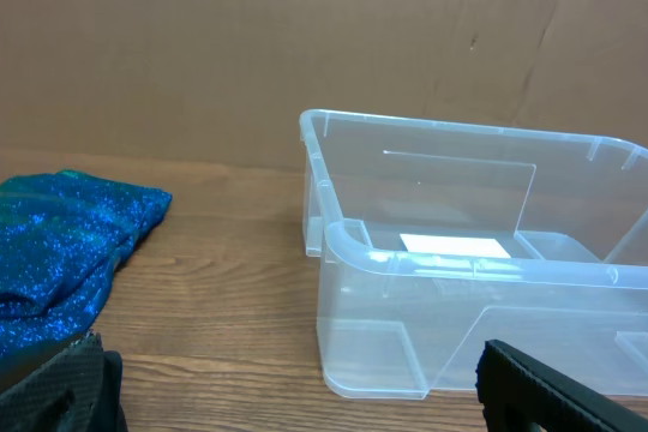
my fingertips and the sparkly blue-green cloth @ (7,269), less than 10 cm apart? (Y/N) N
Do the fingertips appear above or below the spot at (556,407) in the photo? above
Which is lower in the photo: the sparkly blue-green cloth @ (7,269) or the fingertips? the fingertips
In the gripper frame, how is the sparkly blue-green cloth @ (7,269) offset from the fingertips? left by 20.8 cm, down by 8.8 cm, forward by 16.8 cm
